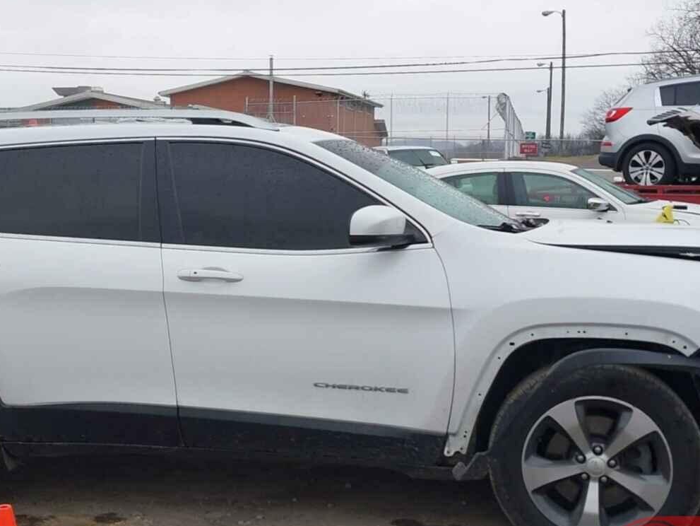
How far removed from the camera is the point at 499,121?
79.5 ft

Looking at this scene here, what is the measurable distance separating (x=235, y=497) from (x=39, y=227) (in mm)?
1658

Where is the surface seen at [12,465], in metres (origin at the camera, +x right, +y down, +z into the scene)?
(-1.61, 0.97, 4.98)

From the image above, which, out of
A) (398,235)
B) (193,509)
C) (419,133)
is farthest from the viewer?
(419,133)

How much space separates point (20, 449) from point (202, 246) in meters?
1.29

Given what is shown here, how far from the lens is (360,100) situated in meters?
25.1

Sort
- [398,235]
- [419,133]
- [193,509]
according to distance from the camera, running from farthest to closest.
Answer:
1. [419,133]
2. [193,509]
3. [398,235]

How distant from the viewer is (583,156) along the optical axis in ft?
120

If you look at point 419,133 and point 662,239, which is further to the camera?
point 419,133

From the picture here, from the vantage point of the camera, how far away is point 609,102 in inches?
2402

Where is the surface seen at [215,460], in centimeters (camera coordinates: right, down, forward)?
(-75, 109, 587)

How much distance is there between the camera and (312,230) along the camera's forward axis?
459 cm

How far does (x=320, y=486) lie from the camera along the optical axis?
17.9 feet

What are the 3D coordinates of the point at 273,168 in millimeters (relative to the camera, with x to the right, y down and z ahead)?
(-340, -415, 4693)

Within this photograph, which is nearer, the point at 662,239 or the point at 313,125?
the point at 662,239

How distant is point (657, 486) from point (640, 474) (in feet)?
0.26

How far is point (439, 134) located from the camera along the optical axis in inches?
980

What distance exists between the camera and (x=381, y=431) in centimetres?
449

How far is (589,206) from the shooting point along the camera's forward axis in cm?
1015

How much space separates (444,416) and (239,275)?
1027 millimetres

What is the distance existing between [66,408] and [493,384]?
1.86m

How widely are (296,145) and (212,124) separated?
0.47 meters
